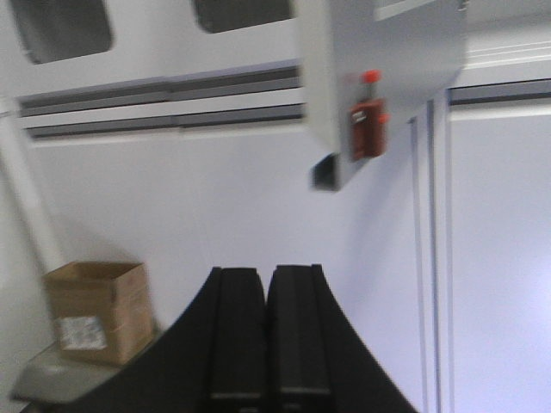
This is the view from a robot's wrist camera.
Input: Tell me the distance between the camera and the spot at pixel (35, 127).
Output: 1063 millimetres
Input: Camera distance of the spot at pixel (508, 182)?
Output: 661 millimetres
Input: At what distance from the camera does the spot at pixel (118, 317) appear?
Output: 1030 millimetres
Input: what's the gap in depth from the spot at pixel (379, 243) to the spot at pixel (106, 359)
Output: 270 millimetres
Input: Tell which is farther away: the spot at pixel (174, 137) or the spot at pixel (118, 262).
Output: The spot at pixel (118, 262)
